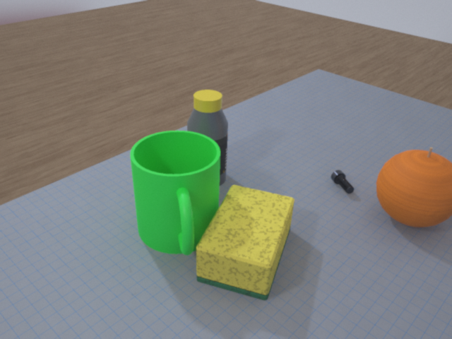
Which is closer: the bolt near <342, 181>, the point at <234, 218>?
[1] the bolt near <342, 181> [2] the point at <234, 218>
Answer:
[2]
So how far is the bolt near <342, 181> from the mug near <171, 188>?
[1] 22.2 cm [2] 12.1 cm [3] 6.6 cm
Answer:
[1]
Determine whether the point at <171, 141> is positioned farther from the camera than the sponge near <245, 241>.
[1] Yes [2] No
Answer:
[1]
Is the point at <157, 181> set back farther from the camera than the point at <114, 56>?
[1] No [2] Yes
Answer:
[1]
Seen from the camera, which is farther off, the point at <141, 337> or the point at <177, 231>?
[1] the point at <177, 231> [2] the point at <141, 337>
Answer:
[1]
